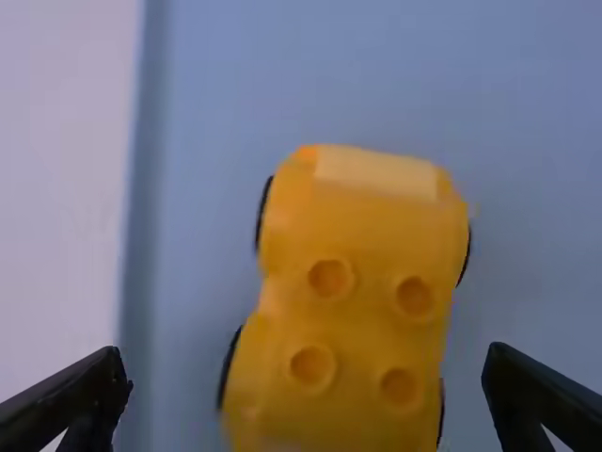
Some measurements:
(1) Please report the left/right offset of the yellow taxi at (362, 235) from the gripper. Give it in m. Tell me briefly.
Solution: 0.011 meters right, approximately.
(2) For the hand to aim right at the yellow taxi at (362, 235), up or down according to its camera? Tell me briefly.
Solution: Shift up.
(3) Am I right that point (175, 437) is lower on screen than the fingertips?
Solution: Yes.
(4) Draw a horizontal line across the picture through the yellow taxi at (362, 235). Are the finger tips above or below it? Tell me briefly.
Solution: In the picture, the finger tips are below the yellow taxi at (362, 235).
